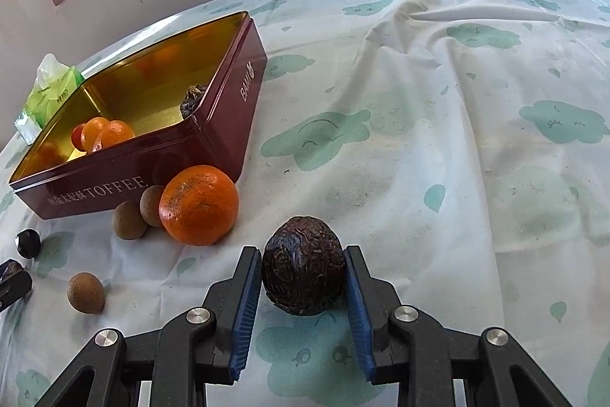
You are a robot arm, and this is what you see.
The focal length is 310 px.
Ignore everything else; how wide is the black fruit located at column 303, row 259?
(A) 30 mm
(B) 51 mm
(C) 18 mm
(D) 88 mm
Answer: A
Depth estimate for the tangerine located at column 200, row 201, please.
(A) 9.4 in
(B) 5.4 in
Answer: B
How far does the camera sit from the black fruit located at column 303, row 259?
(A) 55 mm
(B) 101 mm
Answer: B
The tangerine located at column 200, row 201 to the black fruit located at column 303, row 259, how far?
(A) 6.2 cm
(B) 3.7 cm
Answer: A
